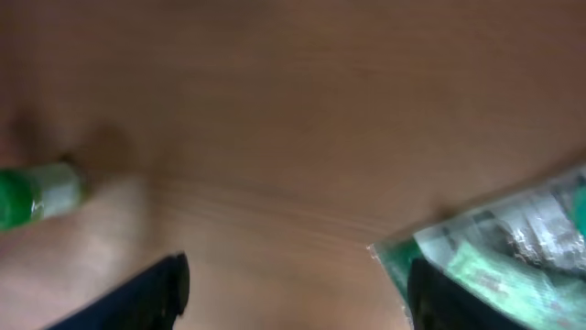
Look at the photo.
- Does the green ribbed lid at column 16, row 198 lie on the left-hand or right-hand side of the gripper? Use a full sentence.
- Relative to the end effector, the green ribbed lid at column 16, row 198 falls on the left.
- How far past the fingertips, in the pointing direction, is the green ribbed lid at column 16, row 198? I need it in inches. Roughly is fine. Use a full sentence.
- Depth-wise, along the approach, the green ribbed lid at column 16, row 198 lies in front of the fingers by 8 inches.
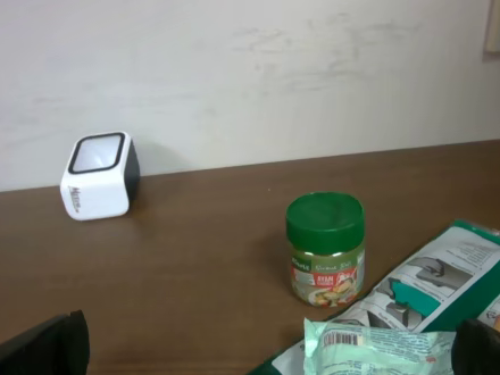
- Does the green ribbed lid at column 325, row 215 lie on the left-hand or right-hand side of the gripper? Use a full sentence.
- Relative to the end effector, the green ribbed lid at column 325, row 215 falls on the right.
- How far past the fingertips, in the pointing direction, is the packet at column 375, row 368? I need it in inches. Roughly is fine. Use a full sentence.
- Depth-wise, along the approach, the packet at column 375, row 368 lies in front of the fingers by 4 inches.
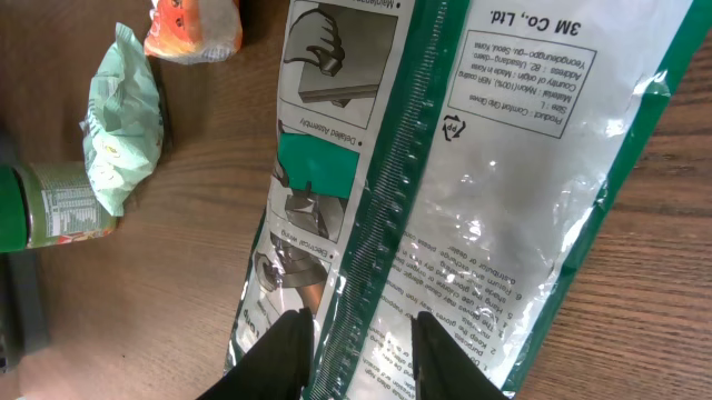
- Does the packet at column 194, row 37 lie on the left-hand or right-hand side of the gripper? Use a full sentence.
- Relative to the end effector, the packet at column 194, row 37 falls on the left.
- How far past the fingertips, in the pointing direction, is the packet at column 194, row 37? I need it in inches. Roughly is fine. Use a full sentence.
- Depth-wise, along the approach, the packet at column 194, row 37 lies in front of the fingers by 4 inches.
